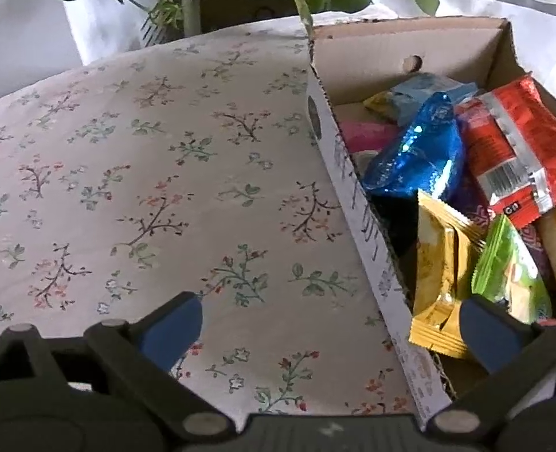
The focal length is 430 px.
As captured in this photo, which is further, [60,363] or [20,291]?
[20,291]

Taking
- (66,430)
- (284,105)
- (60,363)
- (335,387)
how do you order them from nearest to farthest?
1. (66,430)
2. (60,363)
3. (335,387)
4. (284,105)

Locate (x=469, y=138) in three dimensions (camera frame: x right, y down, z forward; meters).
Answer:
(0.119, -0.054, 0.244)

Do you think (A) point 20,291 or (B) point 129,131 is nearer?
(A) point 20,291

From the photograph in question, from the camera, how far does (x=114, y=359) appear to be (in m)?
0.082

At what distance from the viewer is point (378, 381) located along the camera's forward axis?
0.244 m

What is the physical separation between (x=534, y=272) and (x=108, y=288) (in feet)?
0.919

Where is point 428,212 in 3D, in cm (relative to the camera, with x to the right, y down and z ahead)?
(7.7, -0.6, 21.0)

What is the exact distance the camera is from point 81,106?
40.4 centimetres

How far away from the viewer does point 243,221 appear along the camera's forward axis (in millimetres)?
311

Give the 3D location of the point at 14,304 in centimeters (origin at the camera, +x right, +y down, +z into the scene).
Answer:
(-20.1, 6.2, 27.5)

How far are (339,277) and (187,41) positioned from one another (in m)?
0.348

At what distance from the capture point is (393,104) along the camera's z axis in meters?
0.310

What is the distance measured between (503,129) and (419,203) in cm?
8.5

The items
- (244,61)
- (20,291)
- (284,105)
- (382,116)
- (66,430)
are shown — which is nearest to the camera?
(66,430)

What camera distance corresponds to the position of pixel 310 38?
30.2 centimetres

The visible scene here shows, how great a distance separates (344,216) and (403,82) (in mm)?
130

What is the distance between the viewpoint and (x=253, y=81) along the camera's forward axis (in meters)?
0.411

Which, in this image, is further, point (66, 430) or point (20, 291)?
point (20, 291)

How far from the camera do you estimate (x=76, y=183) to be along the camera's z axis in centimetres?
33.9

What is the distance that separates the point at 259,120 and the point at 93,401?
1.094ft

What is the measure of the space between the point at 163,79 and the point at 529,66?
512mm

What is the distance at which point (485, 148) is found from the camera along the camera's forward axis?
0.238m
